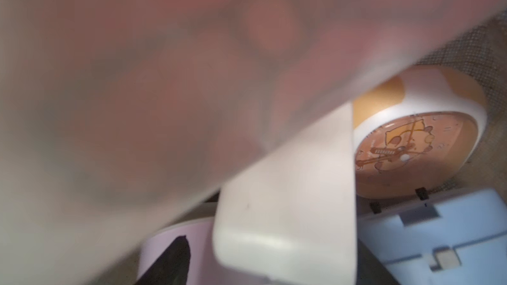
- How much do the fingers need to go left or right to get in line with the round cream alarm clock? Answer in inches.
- 3.7 inches to the right
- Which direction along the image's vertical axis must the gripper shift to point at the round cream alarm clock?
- up
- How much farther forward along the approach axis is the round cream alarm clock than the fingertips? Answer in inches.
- roughly 2.4 inches
